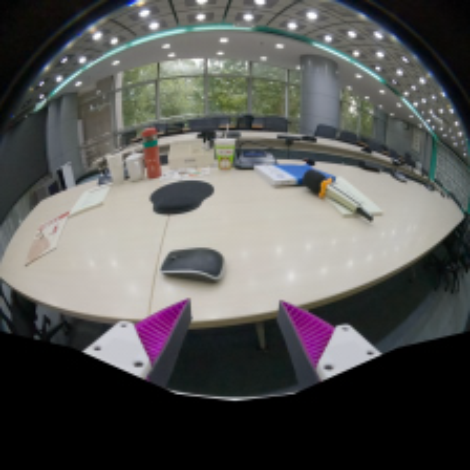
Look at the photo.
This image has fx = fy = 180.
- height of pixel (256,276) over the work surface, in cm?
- 0.0 centimetres
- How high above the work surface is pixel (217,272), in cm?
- 1.9 centimetres
